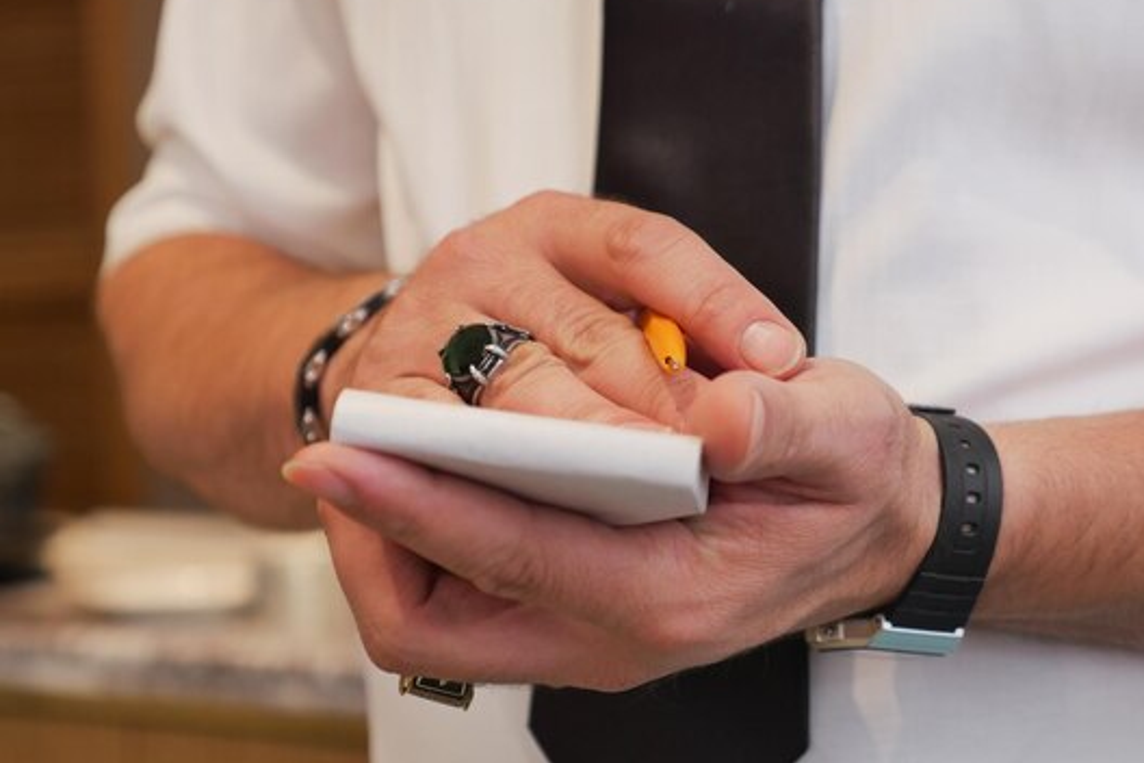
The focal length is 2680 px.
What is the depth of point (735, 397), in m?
0.669
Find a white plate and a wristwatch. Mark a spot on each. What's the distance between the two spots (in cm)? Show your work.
White plate: pixel (154, 562), depth ~ 168.5 cm
Wristwatch: pixel (945, 558), depth ~ 76.8 cm
Offset across the image ~ 41.1 cm
Depth offset = 168.5 - 76.8 = 91.7 cm
Straight-line distance = sqrt(offset across the image**2 + depth offset**2) = sqrt(41.1**2 + 91.7**2) = 100.5 cm
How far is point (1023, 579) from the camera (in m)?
0.794
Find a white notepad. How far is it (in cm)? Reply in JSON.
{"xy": [534, 454], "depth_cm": 66.1}
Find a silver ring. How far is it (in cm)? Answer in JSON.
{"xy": [479, 356], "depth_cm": 74.5}
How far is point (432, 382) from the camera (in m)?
0.769
